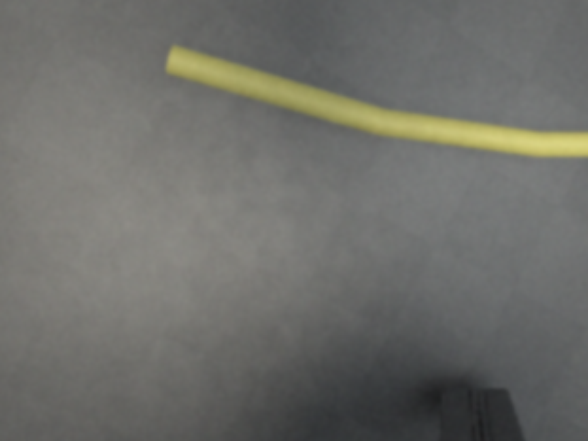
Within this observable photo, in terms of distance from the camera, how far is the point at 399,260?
0.125 metres

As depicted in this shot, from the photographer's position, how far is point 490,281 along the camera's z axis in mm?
126

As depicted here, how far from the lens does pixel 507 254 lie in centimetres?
12.6

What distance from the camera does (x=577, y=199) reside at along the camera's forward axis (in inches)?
4.93

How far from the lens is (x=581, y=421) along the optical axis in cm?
13.1

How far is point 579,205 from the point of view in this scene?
125mm

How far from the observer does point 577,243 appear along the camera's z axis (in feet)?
0.414

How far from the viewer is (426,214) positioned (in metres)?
0.124
